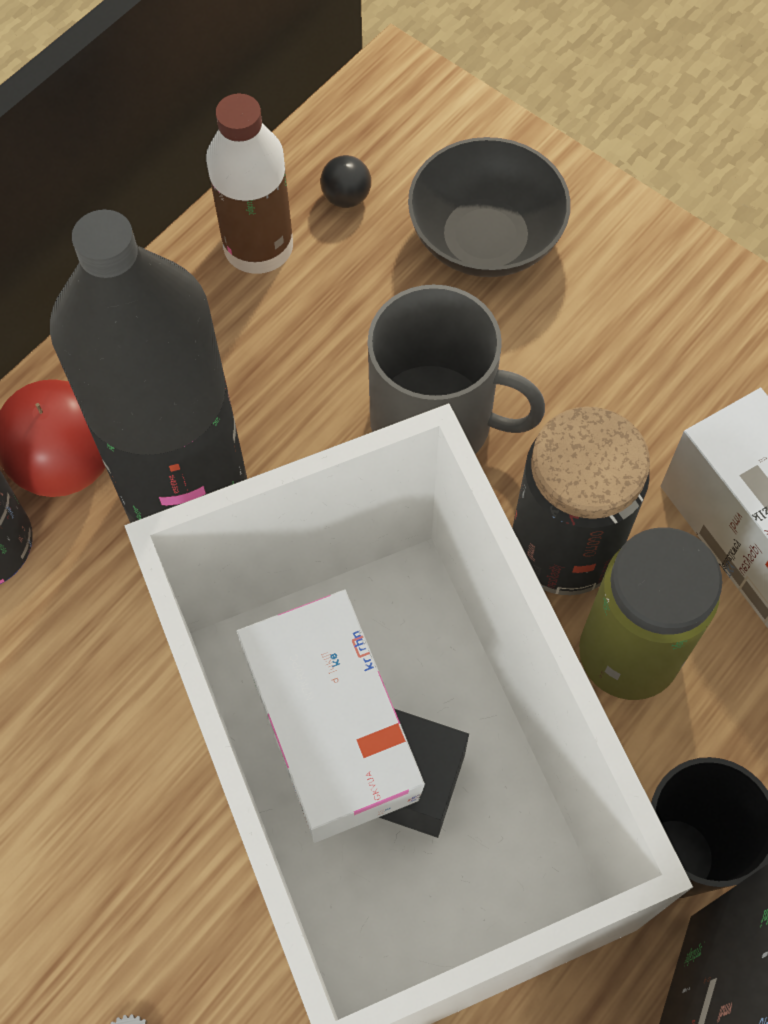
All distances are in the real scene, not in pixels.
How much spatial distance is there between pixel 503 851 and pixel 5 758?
327mm

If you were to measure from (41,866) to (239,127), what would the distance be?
1.630 feet

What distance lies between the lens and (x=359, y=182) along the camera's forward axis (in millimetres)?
1025

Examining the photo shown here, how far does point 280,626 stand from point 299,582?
0.473 ft

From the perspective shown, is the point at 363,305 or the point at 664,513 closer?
the point at 664,513

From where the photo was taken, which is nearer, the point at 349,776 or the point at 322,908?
the point at 349,776

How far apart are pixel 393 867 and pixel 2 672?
0.29 meters

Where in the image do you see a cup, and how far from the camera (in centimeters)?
(714, 821), 82.5 centimeters

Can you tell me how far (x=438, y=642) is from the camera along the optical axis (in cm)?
90.5

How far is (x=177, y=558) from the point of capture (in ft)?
2.62

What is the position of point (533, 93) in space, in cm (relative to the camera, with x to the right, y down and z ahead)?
(21.9, -61.3, 197.3)

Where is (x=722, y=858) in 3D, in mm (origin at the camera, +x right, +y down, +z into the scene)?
(207, 212, 823)

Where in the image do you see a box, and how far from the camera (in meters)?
(331, 715), 0.749 meters

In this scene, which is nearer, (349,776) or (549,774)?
(349,776)

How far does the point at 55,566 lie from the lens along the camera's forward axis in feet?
3.06

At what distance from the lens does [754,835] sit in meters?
0.77

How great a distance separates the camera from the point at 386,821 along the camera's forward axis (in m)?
0.86

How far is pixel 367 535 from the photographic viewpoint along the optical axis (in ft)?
2.90

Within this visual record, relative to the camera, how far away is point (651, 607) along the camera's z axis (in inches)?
30.18
